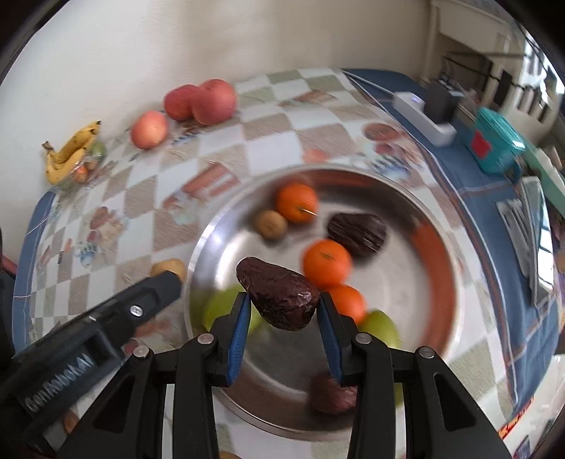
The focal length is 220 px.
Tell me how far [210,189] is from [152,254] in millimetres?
101

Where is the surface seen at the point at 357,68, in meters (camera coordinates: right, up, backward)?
(0.180, 0.411, -0.363)

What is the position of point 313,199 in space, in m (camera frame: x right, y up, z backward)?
(0.028, 0.038, -0.187)

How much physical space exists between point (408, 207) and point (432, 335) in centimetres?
11.5

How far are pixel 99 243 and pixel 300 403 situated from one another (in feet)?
1.07

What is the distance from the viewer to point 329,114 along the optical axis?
0.26m

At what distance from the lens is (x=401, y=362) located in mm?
65

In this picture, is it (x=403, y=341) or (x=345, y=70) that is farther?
(x=345, y=70)

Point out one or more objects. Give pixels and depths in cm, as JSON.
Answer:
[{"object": "oranges", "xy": [327, 263], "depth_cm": 15.4}, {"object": "dark avocado", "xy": [279, 298], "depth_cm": 10.4}, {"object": "apples", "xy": [212, 101], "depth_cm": 25.9}]

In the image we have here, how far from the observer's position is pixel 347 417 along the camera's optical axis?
11.3 cm

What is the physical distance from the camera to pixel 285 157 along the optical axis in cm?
23.9

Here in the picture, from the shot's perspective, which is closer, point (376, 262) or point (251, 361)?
point (251, 361)

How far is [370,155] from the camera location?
22.7 centimetres

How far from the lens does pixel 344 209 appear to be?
203 millimetres

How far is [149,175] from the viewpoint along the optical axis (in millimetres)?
266

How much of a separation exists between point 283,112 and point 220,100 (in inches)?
3.79

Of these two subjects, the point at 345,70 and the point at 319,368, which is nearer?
the point at 319,368

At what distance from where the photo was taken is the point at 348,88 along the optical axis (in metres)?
0.31
